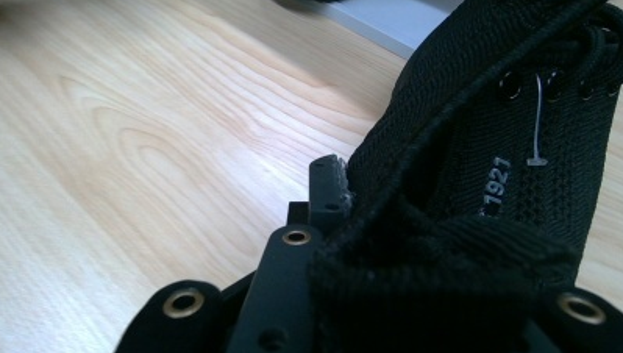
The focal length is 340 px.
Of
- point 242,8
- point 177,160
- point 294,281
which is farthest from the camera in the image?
point 242,8

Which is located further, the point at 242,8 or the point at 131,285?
the point at 242,8

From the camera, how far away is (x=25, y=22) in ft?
0.927

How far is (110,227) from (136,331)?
15.3 cm

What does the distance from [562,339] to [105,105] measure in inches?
10.50

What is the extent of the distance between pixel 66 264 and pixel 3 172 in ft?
0.259

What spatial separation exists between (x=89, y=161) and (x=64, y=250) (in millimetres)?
57

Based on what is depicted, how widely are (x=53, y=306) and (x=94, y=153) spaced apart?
0.091 meters

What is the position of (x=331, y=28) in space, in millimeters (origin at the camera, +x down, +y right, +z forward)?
(-129, 18, 294)

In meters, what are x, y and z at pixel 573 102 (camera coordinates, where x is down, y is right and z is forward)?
(-0.024, 0.083, 0.105)

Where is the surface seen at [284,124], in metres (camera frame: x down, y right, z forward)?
(-0.035, -0.018, 0.230)

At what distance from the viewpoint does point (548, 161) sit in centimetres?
10.0

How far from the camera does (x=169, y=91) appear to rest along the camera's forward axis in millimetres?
244

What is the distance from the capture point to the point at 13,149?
0.691ft

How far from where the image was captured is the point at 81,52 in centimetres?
26.5

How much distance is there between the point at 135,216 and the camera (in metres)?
0.188

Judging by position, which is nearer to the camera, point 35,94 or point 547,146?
point 547,146

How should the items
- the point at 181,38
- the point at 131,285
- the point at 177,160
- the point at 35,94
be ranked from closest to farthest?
the point at 131,285
the point at 177,160
the point at 35,94
the point at 181,38

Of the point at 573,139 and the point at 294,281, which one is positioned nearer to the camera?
the point at 294,281

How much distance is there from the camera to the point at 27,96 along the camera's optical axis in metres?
0.236

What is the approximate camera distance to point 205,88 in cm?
24.7

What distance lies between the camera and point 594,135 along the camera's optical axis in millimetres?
105

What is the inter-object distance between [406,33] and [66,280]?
0.283 metres
